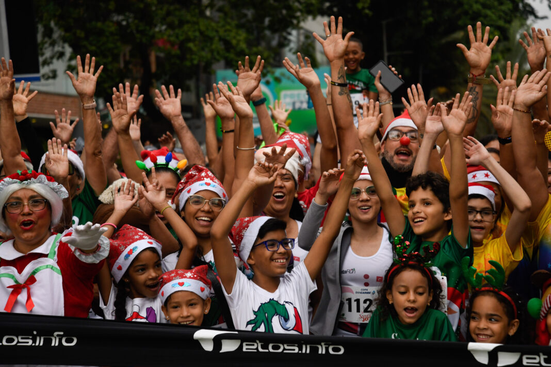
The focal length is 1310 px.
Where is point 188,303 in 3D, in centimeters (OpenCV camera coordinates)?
(-51, 71, 777)

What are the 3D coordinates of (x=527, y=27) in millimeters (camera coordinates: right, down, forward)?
(8598, -5335, 44906)

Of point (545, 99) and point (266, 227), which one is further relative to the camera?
point (545, 99)

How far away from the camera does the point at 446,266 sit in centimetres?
766

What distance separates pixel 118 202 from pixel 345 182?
4.74ft

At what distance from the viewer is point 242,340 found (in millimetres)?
6191

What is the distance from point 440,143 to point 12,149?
3463 mm

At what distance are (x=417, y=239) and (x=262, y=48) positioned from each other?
23.1m

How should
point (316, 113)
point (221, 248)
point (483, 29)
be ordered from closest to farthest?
point (221, 248) → point (316, 113) → point (483, 29)

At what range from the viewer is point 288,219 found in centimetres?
965

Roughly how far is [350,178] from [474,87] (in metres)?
1.57

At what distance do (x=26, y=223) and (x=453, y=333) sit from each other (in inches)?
95.2

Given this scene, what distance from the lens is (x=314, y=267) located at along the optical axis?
8.01 m

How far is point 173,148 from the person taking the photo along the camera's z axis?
15.1 m

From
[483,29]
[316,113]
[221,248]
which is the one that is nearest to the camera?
[221,248]

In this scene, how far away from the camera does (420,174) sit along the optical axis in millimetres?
8305

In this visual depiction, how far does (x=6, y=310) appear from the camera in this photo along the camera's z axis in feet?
22.5

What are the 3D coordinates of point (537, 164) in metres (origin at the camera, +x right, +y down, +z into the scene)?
(1.72, -0.12, 8.64)

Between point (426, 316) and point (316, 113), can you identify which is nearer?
point (426, 316)

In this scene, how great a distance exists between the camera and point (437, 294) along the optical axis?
7.54 meters

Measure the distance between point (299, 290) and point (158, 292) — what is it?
911 millimetres

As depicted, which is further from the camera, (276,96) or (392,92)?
(276,96)

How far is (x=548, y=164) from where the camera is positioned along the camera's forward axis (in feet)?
30.9
